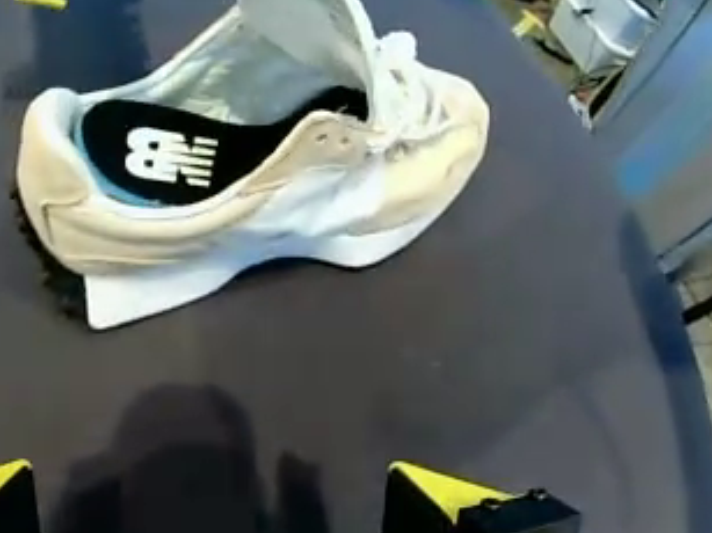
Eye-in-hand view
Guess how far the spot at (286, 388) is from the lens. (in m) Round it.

It's about 0.25m away.

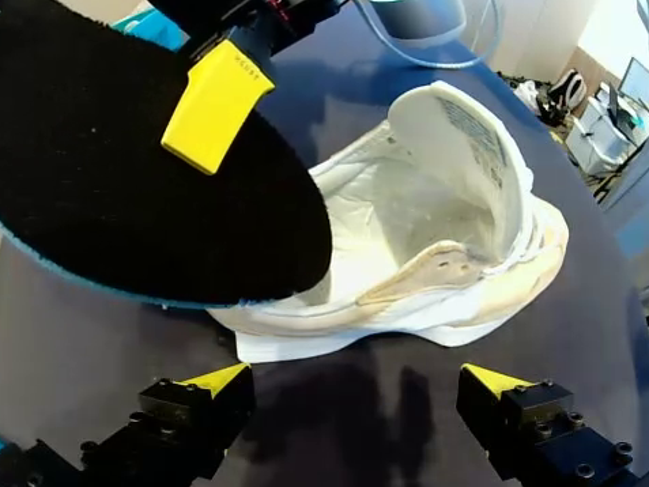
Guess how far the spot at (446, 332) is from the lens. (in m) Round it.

It's about 0.18m away.

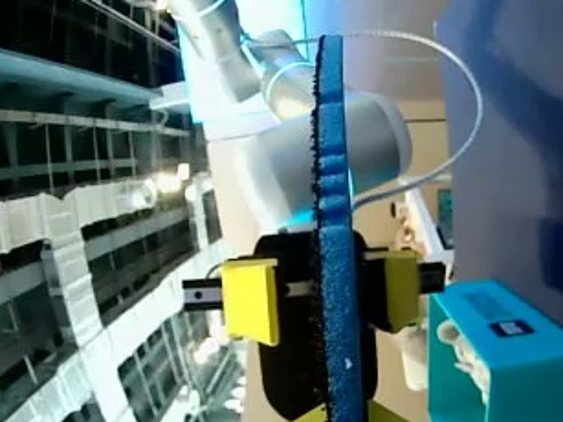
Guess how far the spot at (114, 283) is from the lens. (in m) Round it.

It's about 6.31m away.

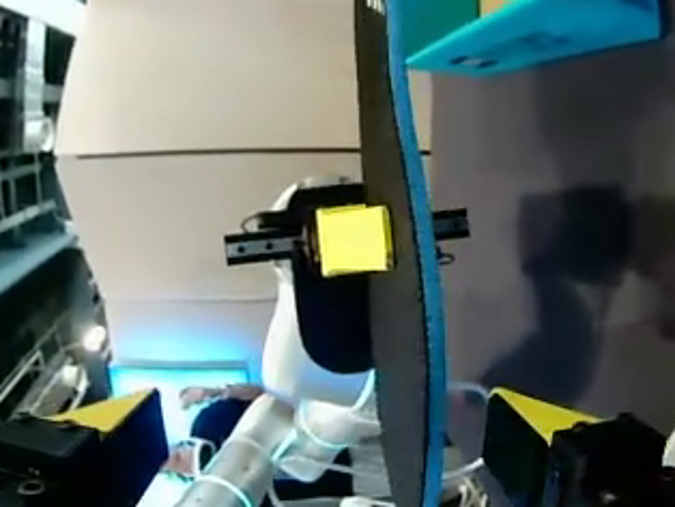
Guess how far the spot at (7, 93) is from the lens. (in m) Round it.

It's about 4.41m away.

